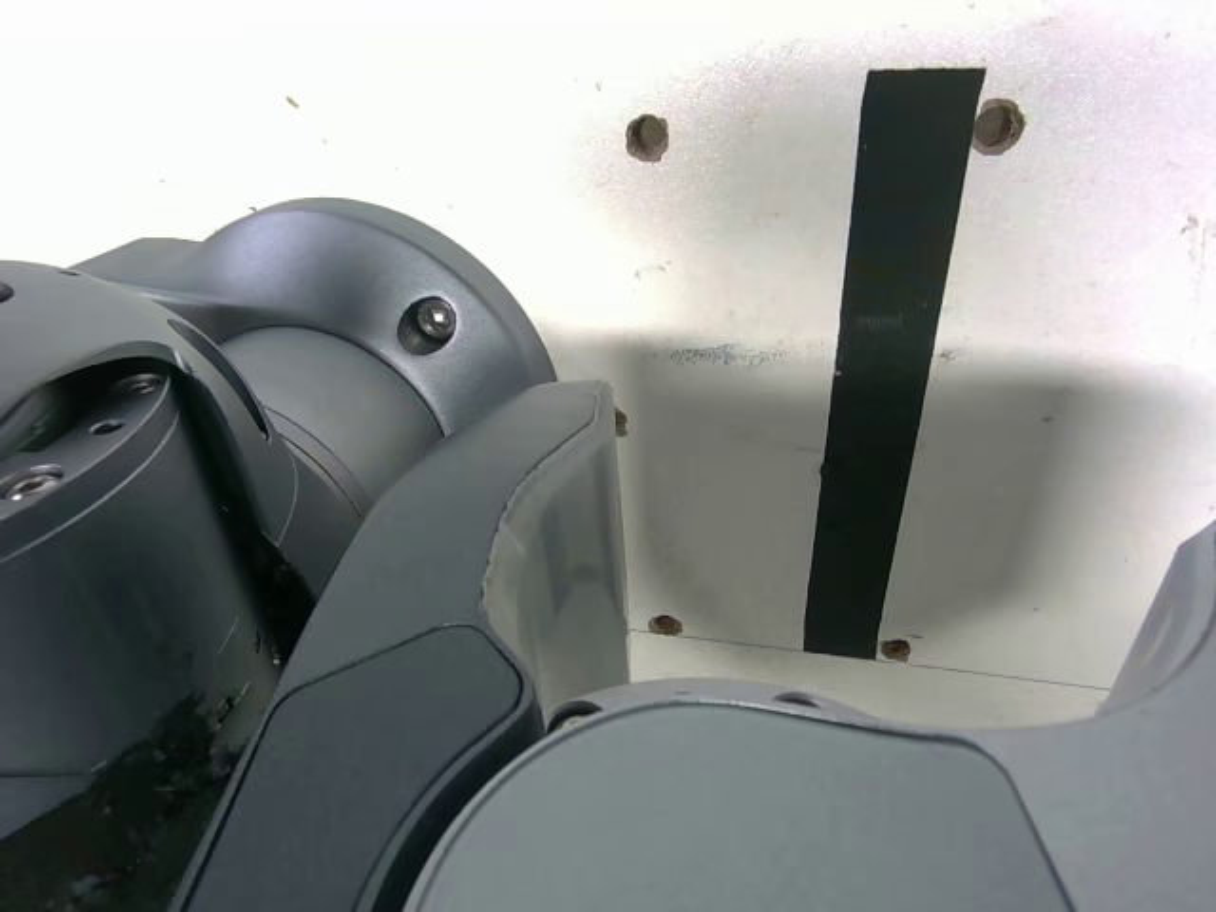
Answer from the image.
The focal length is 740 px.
What width must the gripper clear to close on the black strip at (x=918, y=113) (mm)? Number only. -> 20
Estimate how far from the lens the black strip at (x=918, y=113) is. I need it in mm. Number only. -> 135
